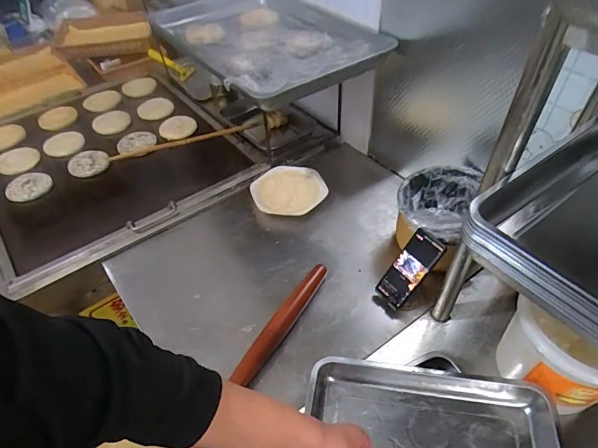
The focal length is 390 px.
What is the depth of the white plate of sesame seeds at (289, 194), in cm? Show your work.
Edges: (249, 191), (329, 191)
Actual span ≈ 24.7 cm
Span in the image = 329 - 249 = 80 px
Distance = focal length * actual span / span in the image = 390 * 24.7 / 80 = 120.4 cm
